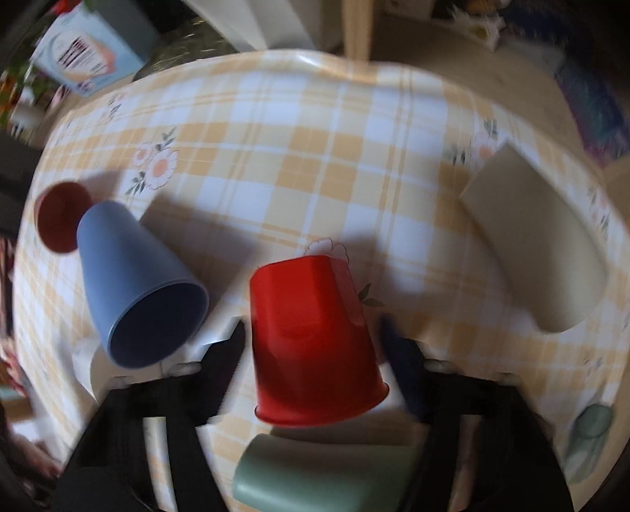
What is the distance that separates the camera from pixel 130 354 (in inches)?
4.06

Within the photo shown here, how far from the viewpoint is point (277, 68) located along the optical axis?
0.497 ft

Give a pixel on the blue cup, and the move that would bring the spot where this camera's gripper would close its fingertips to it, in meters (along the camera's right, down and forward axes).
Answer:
(134, 282), offset (-0.079, -0.027, -0.042)

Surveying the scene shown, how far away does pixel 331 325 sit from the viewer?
0.281 feet

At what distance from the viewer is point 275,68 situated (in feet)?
0.498

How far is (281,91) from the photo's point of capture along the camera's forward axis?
0.151 metres

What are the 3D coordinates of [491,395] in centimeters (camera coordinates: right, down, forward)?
(6.0, 4.4, 5.4)

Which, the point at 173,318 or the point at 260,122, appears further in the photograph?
the point at 260,122

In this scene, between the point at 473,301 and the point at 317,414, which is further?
the point at 473,301

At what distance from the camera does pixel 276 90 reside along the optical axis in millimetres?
151

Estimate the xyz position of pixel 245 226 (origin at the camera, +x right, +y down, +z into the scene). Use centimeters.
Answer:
(-4.1, -2.3, 14.8)

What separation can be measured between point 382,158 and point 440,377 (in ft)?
0.426

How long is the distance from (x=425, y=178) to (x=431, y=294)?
73mm

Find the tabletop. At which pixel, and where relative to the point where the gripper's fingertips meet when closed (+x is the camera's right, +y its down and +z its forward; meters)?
(354,157), offset (0.027, -0.103, 0.015)

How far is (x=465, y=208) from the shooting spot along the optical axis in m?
0.134

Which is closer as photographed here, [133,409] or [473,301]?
[133,409]

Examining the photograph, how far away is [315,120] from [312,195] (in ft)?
0.188

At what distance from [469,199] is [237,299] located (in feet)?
0.507

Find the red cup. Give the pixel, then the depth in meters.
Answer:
(311, 338), 0.084 meters

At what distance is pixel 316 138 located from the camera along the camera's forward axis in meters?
0.148
